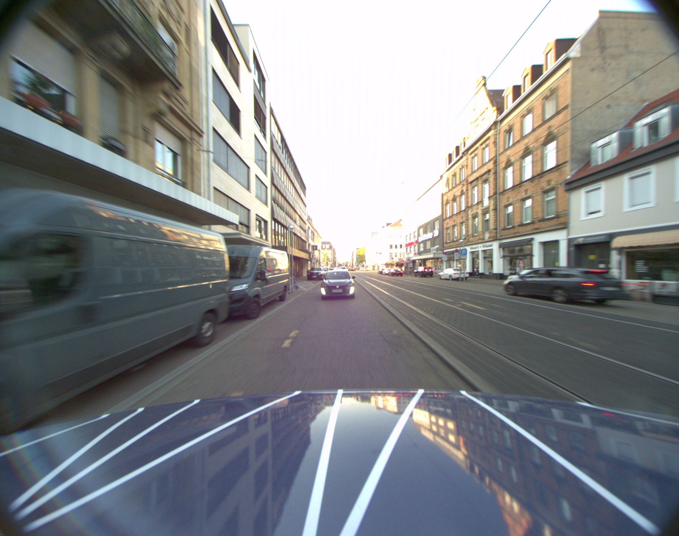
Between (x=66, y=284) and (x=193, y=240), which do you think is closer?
(x=66, y=284)

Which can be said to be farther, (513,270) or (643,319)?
(513,270)

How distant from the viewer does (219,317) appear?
536 centimetres

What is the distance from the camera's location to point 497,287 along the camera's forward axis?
61.7ft

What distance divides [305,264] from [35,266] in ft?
145

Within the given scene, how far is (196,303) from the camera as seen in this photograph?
176 inches

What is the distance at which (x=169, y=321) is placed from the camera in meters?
3.75

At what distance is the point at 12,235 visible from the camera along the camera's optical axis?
6.57ft

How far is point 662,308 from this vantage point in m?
9.04

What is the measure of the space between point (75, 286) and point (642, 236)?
2173 cm

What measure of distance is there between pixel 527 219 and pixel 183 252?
26.5 metres

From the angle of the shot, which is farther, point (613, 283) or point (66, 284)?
point (613, 283)

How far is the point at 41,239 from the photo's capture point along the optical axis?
2.18 meters

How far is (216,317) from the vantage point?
206 inches

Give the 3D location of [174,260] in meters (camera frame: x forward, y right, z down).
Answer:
(3.92, -2.74, -0.17)

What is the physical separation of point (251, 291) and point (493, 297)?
11.2m

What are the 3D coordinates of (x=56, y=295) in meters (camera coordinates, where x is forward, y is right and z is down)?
(2.44, -2.91, 0.25)

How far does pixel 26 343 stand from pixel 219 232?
12.1 meters

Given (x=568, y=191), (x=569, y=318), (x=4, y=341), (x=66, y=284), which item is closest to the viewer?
(x=4, y=341)

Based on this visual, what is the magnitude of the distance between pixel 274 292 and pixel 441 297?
816 centimetres

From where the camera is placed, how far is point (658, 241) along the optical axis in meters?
11.9

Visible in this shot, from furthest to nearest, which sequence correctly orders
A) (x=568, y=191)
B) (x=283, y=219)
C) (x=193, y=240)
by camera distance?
(x=283, y=219) → (x=568, y=191) → (x=193, y=240)

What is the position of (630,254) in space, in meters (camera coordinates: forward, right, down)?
(13.90, 16.88, -0.95)
